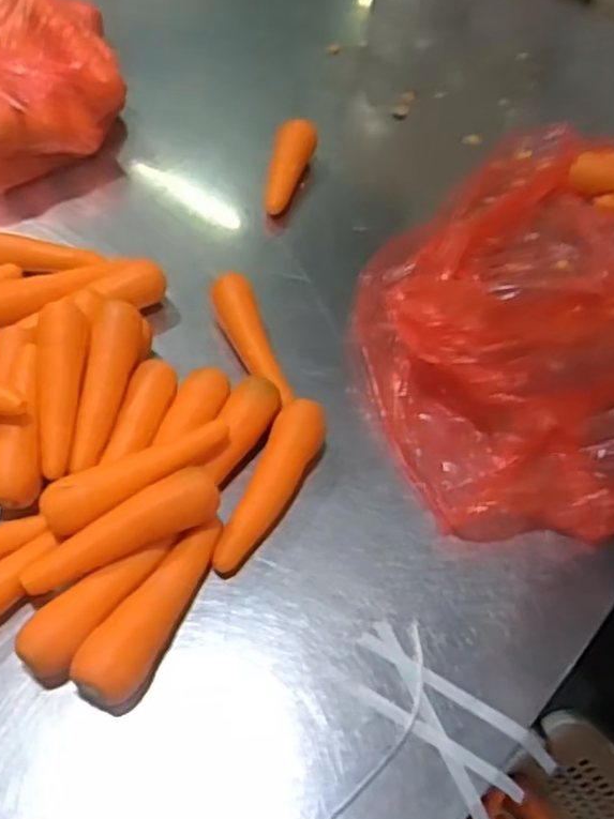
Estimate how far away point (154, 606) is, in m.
0.59
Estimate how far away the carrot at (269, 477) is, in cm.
68.2
